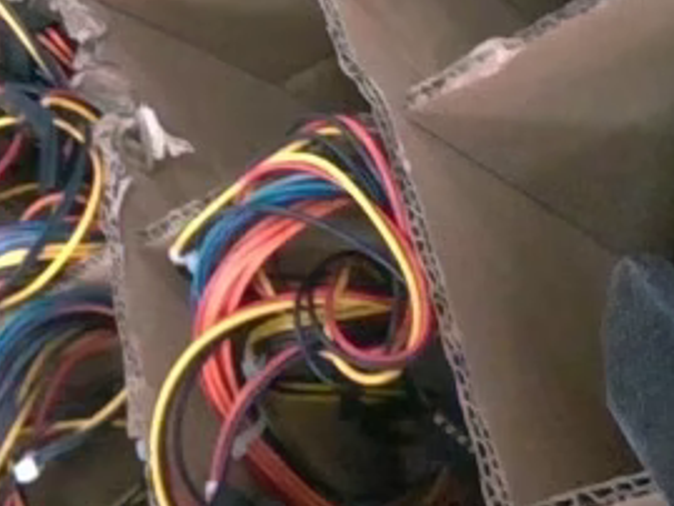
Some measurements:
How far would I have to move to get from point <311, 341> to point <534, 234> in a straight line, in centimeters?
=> 7.9 cm.
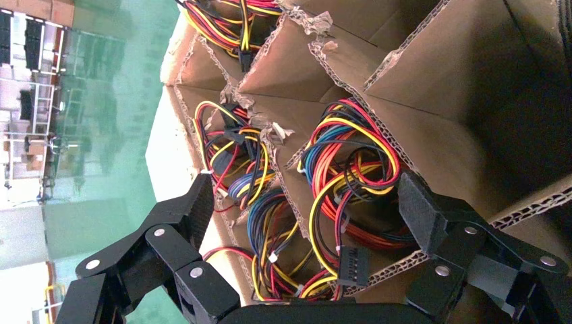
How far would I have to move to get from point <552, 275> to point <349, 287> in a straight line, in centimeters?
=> 10.5 cm.
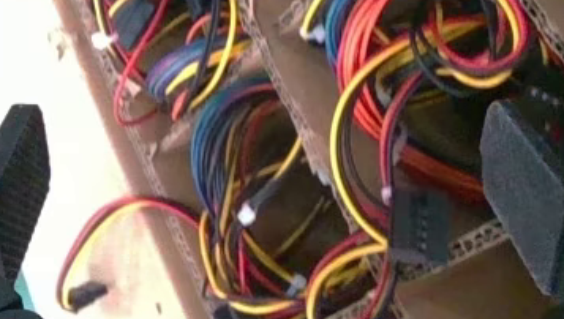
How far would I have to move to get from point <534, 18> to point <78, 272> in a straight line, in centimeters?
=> 22.2 cm.
